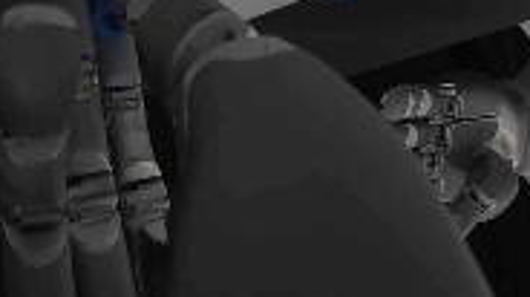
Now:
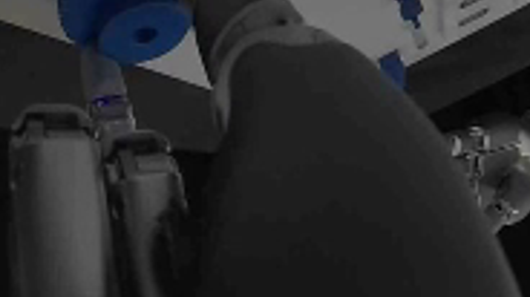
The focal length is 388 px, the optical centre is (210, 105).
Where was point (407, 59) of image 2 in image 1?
out of view
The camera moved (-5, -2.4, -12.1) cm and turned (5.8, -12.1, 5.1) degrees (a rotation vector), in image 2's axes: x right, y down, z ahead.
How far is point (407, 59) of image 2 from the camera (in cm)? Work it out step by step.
Match in image 1: out of view, so can't triangulate
Depth ≈ 32.8 cm
